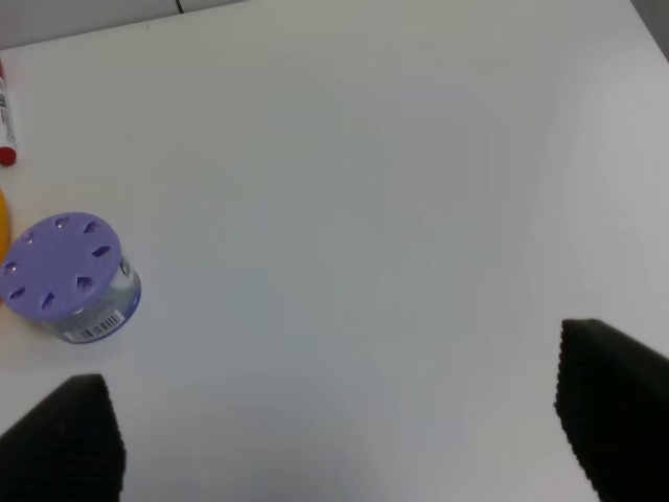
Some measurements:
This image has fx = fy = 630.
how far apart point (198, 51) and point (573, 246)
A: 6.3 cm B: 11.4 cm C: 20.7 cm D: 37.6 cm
D
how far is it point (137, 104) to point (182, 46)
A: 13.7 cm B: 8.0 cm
B
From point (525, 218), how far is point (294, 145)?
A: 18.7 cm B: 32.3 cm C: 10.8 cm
A
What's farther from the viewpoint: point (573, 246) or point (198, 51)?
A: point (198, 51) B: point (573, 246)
A
